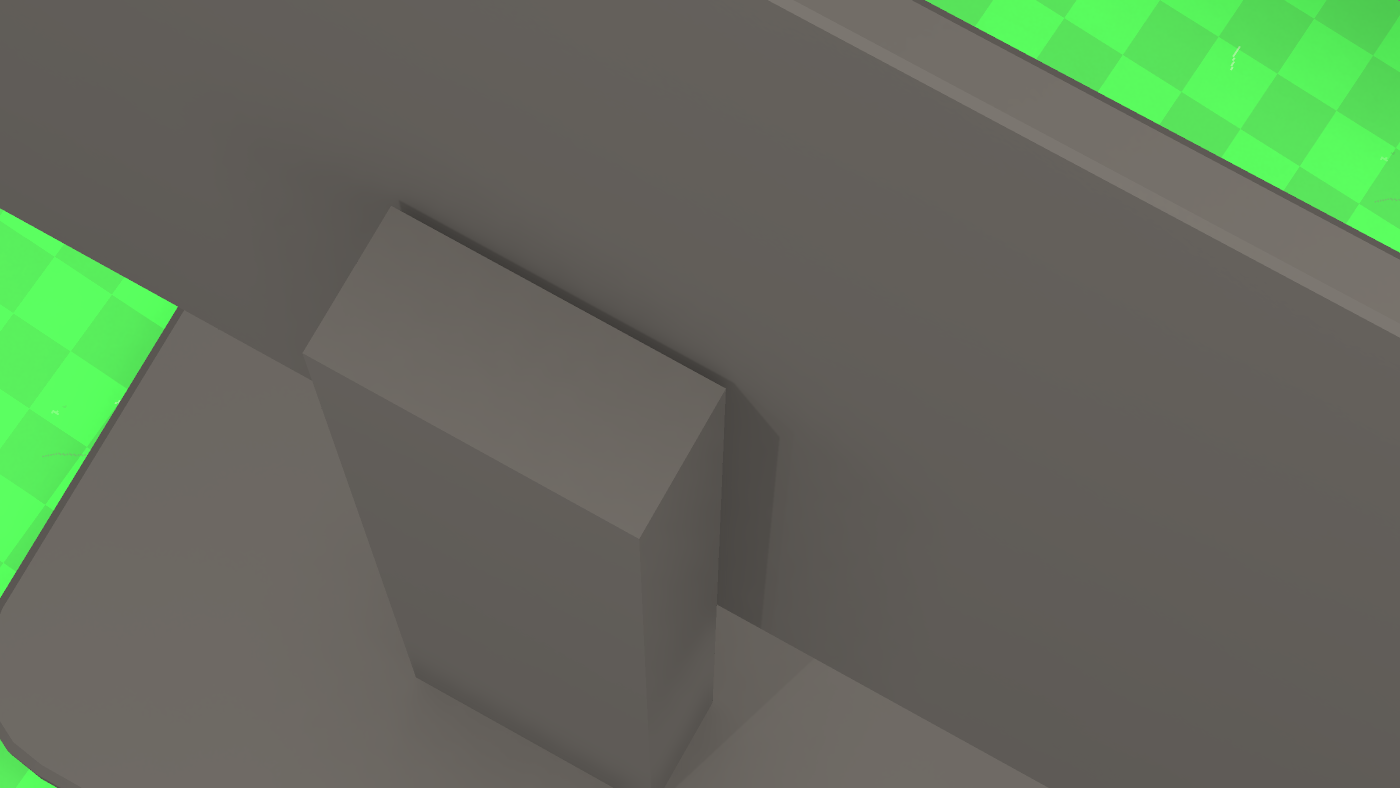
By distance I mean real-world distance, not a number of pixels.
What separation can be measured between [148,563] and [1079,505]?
13.75 inches

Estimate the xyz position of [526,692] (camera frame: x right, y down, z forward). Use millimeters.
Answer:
(-33, 56, 812)

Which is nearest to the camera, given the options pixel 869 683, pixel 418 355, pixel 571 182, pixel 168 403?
pixel 571 182

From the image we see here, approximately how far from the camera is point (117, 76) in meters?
0.645

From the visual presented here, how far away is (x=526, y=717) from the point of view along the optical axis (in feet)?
2.770

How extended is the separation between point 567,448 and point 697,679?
0.687 ft

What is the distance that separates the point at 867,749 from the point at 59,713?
0.537 feet

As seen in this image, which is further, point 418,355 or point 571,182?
point 418,355

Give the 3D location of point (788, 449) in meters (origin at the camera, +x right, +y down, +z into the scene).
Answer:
(0.013, 0.008, 0.636)

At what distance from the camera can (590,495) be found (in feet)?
2.002

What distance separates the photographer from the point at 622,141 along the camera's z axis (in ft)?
1.735

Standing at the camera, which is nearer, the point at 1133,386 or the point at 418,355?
the point at 1133,386

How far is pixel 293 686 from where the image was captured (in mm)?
877

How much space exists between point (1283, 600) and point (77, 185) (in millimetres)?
261

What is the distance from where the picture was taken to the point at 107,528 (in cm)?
88.4

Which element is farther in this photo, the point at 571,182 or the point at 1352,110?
the point at 1352,110

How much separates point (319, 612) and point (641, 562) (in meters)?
0.264

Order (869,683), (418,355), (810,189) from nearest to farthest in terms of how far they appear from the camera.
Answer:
(810,189)
(418,355)
(869,683)

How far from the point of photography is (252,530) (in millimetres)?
884

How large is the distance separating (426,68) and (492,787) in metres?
0.348

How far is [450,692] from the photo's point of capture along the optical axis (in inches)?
34.27

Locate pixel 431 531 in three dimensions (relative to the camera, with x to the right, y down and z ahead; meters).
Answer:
(-0.043, 0.022, 0.699)

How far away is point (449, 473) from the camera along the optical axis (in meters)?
0.641
